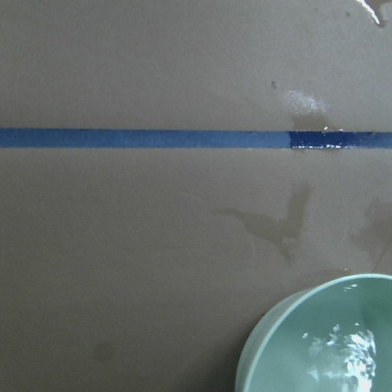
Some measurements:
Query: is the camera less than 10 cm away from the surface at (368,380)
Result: No.
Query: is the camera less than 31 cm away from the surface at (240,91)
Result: Yes.
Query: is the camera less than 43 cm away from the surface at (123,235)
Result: Yes.
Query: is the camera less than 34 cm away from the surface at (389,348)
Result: Yes.
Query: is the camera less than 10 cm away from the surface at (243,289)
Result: No.
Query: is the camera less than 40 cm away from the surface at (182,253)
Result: Yes.
